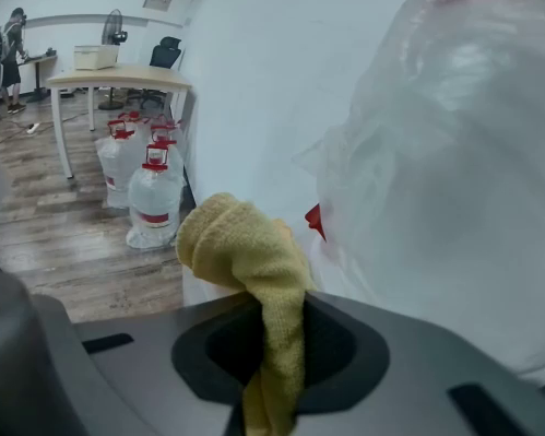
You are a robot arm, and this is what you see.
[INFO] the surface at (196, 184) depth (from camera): 101 centimeters
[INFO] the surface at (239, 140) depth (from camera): 57 centimeters
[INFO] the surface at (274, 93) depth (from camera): 41 centimeters
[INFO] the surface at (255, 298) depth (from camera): 9 centimeters
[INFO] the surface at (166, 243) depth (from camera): 88 centimeters
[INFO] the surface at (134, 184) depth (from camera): 64 centimeters
